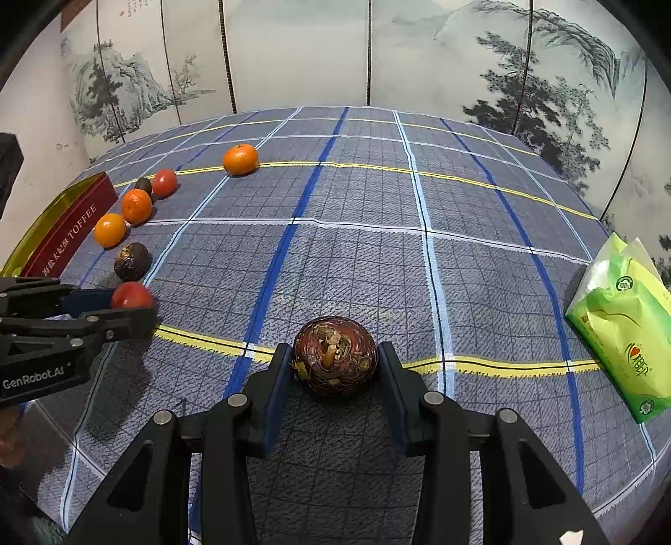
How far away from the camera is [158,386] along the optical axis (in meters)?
0.113

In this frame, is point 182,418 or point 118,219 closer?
point 182,418

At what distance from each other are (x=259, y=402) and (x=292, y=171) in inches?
9.59

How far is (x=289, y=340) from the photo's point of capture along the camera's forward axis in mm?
133

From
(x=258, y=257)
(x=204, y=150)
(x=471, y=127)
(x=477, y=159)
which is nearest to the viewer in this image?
(x=258, y=257)

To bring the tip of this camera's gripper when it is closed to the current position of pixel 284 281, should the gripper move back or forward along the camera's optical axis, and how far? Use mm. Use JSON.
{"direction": "forward", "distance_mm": 30}

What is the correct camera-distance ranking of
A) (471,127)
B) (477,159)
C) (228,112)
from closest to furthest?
1. (477,159)
2. (471,127)
3. (228,112)

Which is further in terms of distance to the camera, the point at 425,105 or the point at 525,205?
the point at 425,105

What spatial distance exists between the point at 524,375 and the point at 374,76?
89.1 centimetres

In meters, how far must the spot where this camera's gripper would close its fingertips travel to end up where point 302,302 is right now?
0.038

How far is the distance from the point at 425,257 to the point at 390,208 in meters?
0.062

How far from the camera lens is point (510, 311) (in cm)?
13.9

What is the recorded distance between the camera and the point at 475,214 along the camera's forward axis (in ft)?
0.674

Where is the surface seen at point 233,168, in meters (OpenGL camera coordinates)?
(-0.108, 0.126, -0.246)

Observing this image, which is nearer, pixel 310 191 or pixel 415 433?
pixel 415 433

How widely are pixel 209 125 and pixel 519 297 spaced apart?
2.103 feet

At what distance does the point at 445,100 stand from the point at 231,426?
2.979 feet

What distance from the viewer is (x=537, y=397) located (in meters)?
0.101

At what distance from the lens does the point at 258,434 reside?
0.207ft

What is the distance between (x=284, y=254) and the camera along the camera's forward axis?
0.173 m

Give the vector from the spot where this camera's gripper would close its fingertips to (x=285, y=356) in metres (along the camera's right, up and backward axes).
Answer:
(-0.021, 0.006, 0.025)

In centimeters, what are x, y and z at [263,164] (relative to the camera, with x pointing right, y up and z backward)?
(-8.2, 14.1, -27.3)

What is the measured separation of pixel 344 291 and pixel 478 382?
0.093 meters

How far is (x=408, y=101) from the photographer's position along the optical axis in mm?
658

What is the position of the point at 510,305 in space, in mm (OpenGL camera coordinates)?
(117, -14, -142)

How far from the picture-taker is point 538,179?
28.1cm

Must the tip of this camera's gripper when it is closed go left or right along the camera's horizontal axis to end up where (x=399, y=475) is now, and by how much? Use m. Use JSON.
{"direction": "right", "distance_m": 0.028}
